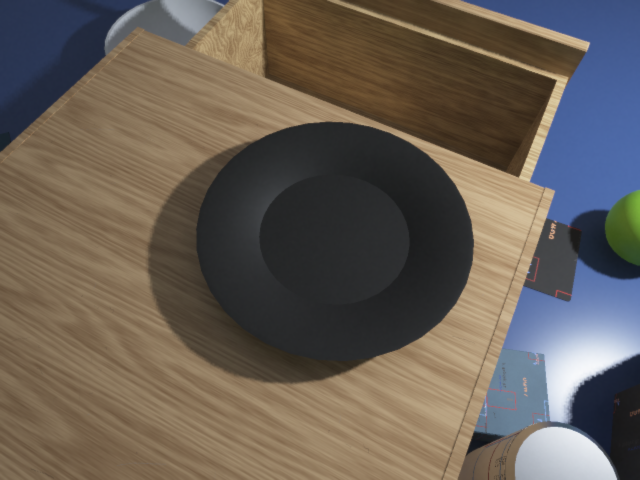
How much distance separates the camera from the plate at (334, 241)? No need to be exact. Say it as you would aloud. Thirty centimetres
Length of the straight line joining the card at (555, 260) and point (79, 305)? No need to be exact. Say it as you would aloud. Forty-two centimetres
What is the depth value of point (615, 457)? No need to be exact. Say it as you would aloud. Thirty-nine centimetres
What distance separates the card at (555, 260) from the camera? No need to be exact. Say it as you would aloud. Forty-nine centimetres
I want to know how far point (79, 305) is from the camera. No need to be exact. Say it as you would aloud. Twenty-eight centimetres
